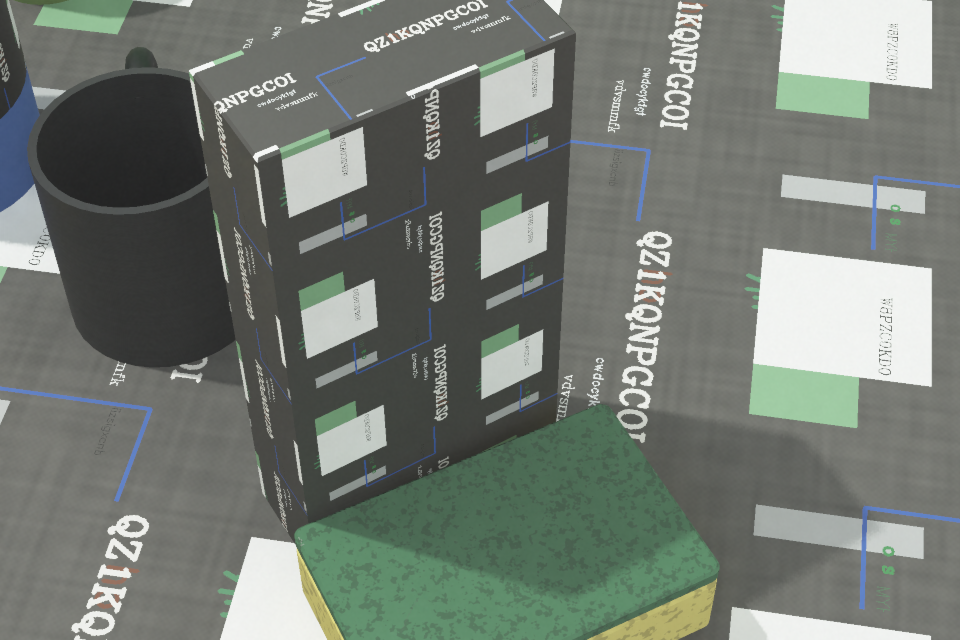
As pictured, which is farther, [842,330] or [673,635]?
[842,330]

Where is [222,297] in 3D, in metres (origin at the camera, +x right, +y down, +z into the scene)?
(-0.088, -0.008, 0.587)

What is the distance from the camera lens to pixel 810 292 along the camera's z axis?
24.43 inches

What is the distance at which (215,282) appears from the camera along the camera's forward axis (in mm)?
579

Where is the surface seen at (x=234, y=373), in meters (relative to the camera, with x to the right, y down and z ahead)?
(-0.086, 0.019, 0.597)

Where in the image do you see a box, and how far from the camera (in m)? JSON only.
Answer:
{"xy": [391, 238], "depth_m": 0.448}

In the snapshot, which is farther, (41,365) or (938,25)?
(938,25)

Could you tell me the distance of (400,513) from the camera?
51.9cm

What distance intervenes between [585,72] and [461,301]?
0.786 feet

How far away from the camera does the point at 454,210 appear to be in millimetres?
454

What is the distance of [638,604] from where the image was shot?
0.498 m

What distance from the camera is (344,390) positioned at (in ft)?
1.583

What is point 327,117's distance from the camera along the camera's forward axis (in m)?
0.411

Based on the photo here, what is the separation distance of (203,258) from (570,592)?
168mm

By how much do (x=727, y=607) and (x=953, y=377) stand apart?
0.415 feet

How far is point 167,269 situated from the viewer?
562mm

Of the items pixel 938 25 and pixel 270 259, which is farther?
pixel 938 25

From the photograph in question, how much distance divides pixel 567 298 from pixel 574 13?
6.28 inches
